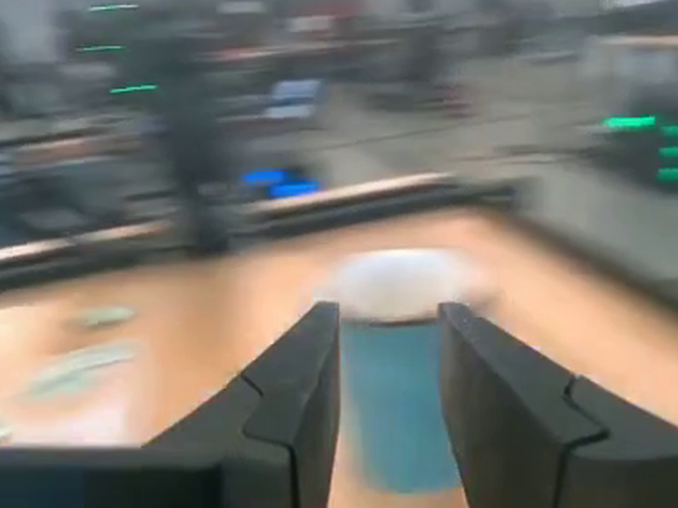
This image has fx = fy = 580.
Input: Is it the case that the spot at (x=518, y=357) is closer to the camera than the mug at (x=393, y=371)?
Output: Yes
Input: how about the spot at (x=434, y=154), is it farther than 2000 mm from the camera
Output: Yes
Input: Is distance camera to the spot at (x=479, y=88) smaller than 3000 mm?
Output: No
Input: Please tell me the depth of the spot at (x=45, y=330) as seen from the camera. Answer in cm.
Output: 58.2
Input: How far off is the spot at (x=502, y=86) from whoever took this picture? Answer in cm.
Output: 396.8
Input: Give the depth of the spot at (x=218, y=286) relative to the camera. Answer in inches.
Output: 25.4
